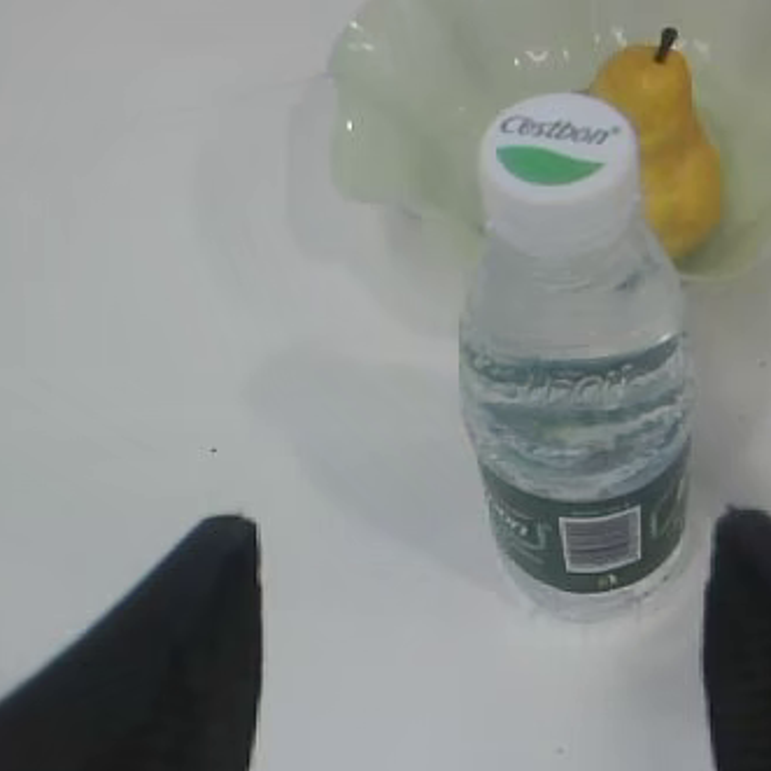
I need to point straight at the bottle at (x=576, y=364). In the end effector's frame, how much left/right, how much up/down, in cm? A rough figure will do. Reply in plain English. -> The sideways and vertical offset from the gripper's axis to the bottle at (x=576, y=364) is 2 centimetres to the right and 3 centimetres down.
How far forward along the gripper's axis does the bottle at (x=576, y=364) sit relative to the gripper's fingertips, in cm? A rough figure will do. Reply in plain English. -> Only counting the approach direction, the bottle at (x=576, y=364) is forward of the fingertip plane by 13 centimetres.
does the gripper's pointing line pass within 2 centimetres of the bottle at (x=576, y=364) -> nope
